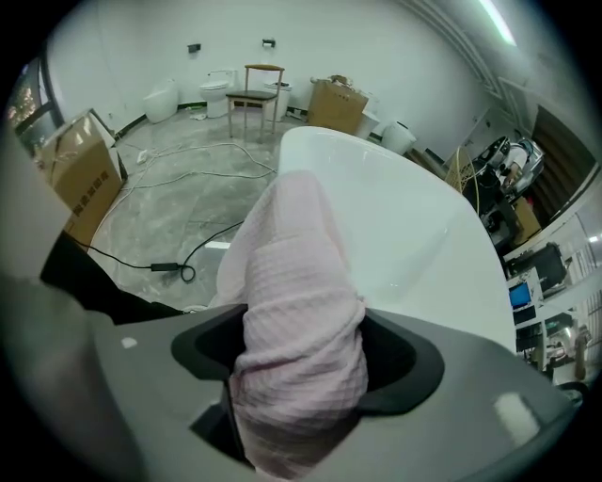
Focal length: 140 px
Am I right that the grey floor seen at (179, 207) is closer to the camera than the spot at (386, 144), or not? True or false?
True.
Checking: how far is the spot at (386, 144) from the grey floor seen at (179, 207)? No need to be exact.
Straight line: 2980 mm.
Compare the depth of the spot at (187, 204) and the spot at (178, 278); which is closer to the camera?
Pretty sure it's the spot at (178, 278).
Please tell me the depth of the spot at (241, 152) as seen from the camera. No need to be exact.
Around 1025 mm.
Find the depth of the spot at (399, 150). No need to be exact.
Maybe 1901 mm.
